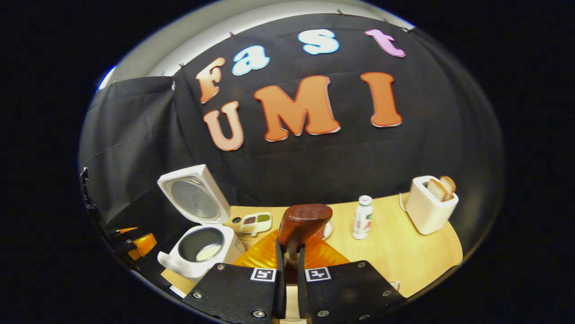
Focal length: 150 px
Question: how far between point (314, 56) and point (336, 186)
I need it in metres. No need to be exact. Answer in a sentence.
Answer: Measured point to point, point (314, 56) and point (336, 186) are 0.77 metres apart.

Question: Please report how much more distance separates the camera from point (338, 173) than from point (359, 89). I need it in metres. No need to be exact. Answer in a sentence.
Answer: Relative to the camera, point (338, 173) is deeper than point (359, 89) by 0.19 metres.

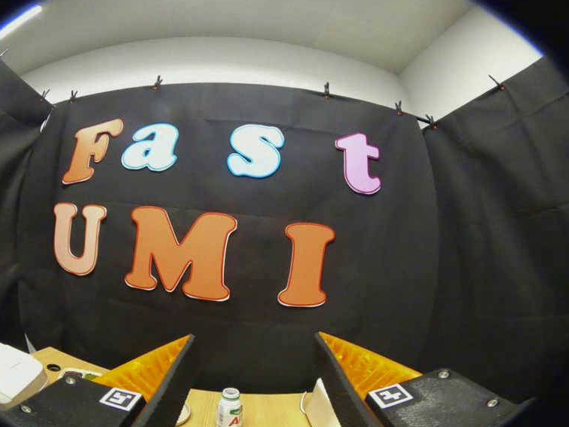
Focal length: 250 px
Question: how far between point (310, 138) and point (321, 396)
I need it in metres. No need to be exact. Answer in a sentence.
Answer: Measured point to point, point (310, 138) and point (321, 396) are 0.96 metres apart.

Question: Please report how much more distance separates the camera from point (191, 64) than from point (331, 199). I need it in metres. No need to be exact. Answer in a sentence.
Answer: Relative to the camera, point (191, 64) is deeper than point (331, 199) by 0.24 metres.

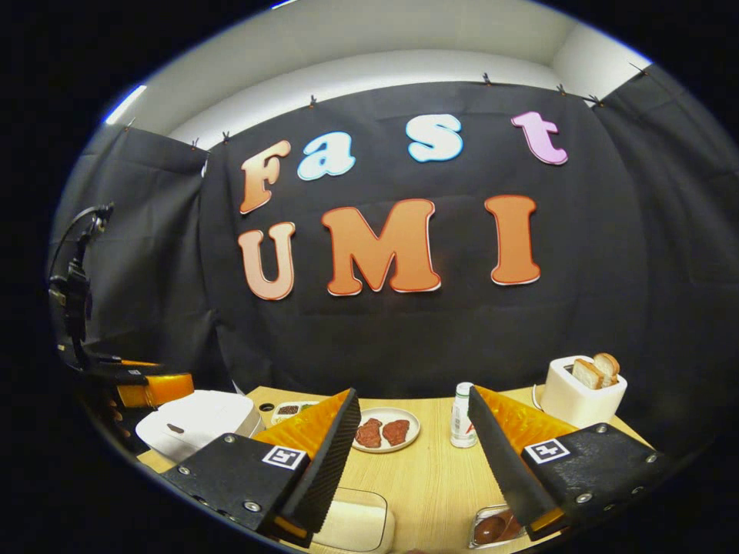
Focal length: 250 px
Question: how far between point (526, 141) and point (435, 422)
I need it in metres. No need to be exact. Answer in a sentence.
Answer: Measured point to point, point (526, 141) and point (435, 422) are 1.05 metres apart.

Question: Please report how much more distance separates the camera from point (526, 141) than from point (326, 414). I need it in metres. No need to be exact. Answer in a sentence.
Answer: Relative to the camera, point (526, 141) is deeper than point (326, 414) by 0.49 metres.

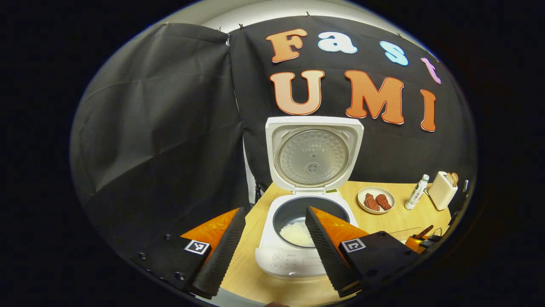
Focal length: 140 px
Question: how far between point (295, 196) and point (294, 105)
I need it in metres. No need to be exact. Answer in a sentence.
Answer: Measured point to point, point (295, 196) and point (294, 105) are 0.62 metres apart.

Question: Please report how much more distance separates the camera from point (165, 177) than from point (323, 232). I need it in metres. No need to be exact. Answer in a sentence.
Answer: Relative to the camera, point (165, 177) is deeper than point (323, 232) by 0.38 metres.

